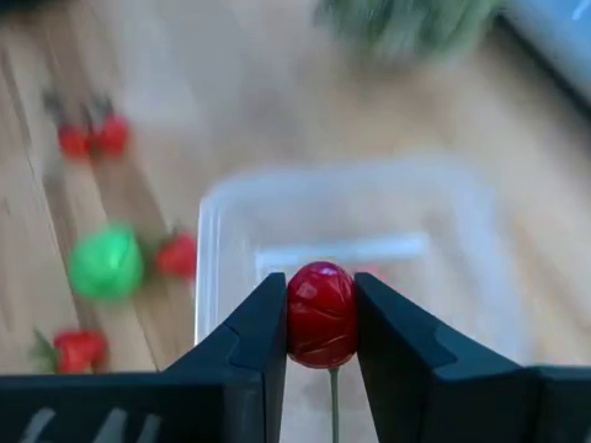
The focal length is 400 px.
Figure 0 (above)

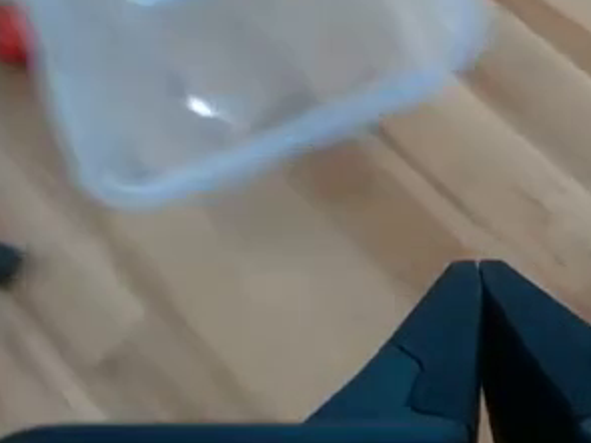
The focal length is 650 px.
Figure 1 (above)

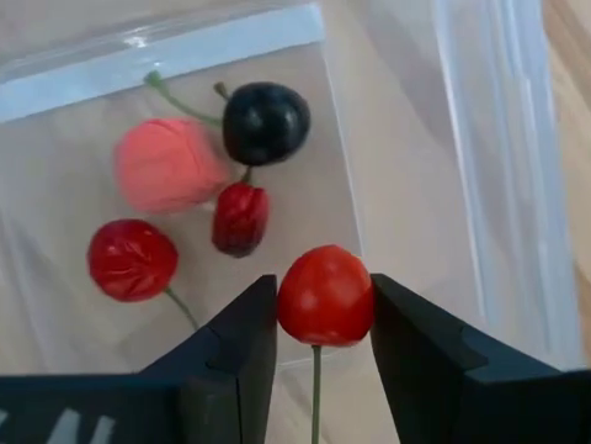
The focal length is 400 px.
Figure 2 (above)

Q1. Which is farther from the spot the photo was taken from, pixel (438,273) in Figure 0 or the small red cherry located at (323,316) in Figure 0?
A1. That would be pixel (438,273) in Figure 0.

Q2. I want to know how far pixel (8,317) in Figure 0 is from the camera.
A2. I'd estimate 11.7 inches.

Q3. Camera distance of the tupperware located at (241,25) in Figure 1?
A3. I'd estimate 13.2 inches.

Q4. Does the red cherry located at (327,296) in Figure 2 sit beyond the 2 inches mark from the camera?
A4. Yes

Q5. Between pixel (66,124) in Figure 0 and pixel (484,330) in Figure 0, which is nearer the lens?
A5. Looks like pixel (484,330) in Figure 0.

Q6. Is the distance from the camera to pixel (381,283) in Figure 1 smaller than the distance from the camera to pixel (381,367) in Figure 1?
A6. No

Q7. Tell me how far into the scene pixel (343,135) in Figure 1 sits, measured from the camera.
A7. 12.2 inches or so.

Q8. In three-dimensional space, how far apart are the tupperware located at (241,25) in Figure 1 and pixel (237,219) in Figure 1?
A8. My estimate is 3.9 inches.

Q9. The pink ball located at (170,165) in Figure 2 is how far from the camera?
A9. The depth is 4.2 inches.

